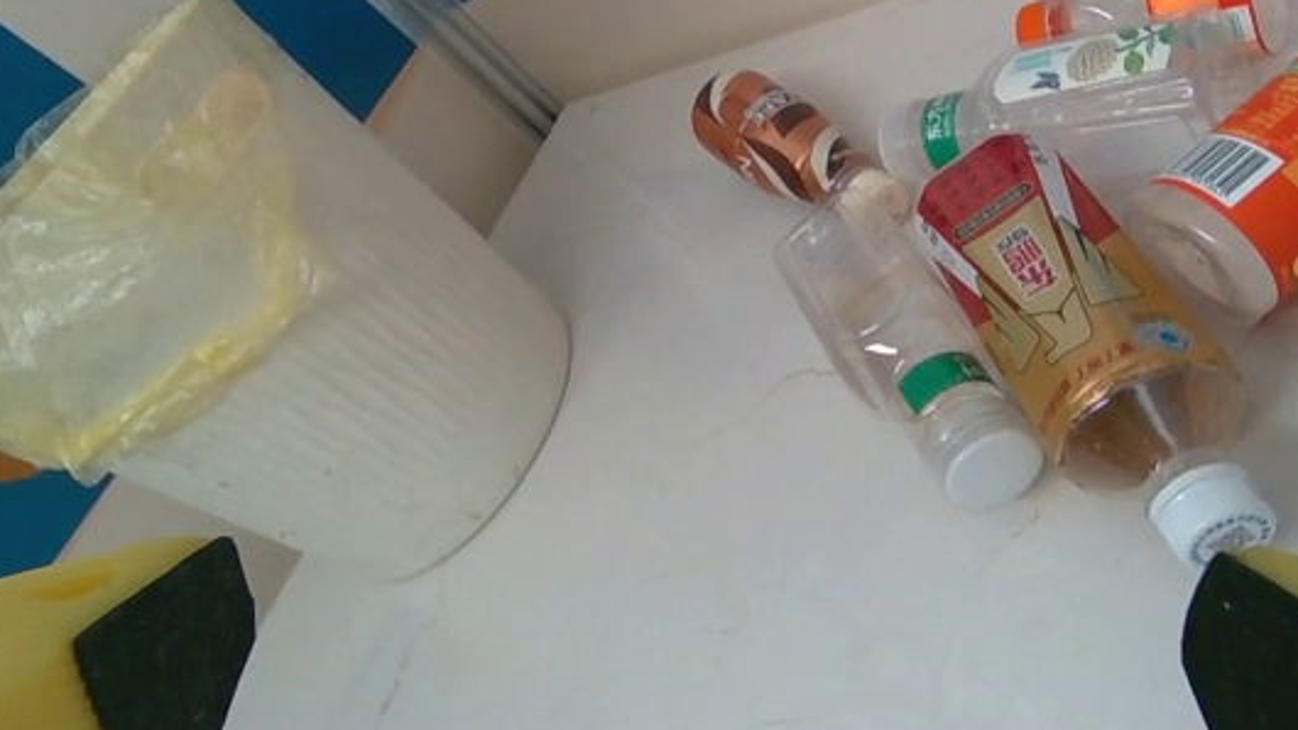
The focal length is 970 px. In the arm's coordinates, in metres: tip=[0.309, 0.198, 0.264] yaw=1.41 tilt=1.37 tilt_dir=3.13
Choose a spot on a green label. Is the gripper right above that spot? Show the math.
Green label: at (949, 368)
Going straight down, the gripper lands: below the image
Gap right in the image: about -0.043 m
Gap up in the image: about 0.199 m
Image right, in the arm's axes = (cos(yaw), sin(yaw)) = (cos(1.41), sin(1.41)) = (0.160, 0.987)
Image up, in the arm's axes = (-sin(yaw), cos(yaw)) = (-0.987, 0.160)
Move = gap right * image right + gap up * image up = -0.043 * (0.160, 0.987) + 0.199 * (-0.987, 0.160) = (-0.203, -0.011) m
Target = tip + move = (0.309, 0.198) + (-0.203, -0.011) = (0.106, 0.187) m
Length of the move = sqrt((-0.203)^2 + (-0.011)^2) = 0.203 m
Lined up (within 0.02 m)? 0.203 >= 0.02, so no
